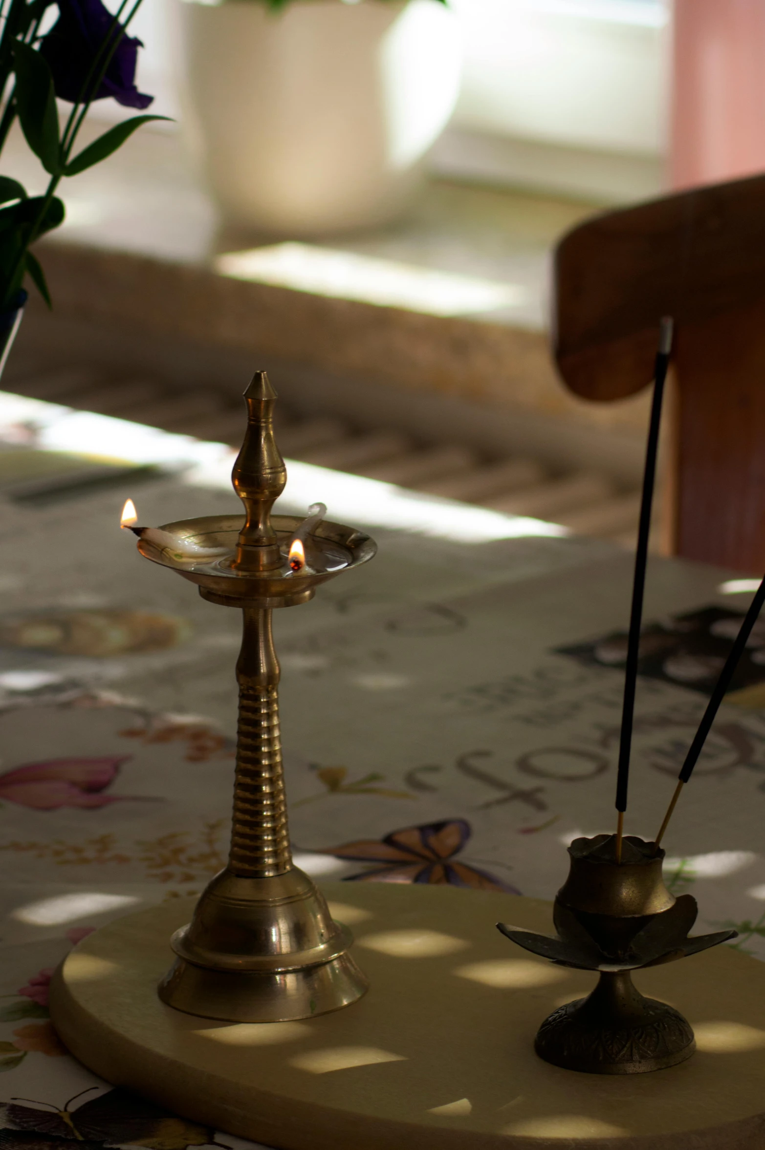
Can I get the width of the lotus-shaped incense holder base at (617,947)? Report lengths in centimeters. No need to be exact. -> 8
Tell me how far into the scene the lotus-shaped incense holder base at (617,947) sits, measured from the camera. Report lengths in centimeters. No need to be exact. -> 76
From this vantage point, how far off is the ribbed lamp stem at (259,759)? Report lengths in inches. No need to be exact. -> 32
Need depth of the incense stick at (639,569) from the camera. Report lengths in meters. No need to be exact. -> 0.76
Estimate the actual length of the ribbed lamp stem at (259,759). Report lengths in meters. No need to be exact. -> 0.09
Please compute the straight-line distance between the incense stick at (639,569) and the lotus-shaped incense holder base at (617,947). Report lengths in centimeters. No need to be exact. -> 12
